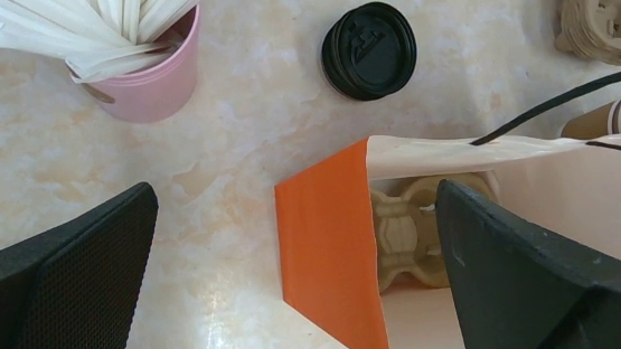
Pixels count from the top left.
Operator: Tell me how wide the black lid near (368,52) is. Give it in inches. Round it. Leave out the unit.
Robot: 4
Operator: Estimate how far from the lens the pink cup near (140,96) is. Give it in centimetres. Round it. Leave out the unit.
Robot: 37
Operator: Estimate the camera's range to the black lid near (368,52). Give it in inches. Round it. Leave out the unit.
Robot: 19
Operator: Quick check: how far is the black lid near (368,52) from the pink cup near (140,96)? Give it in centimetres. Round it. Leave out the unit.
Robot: 23
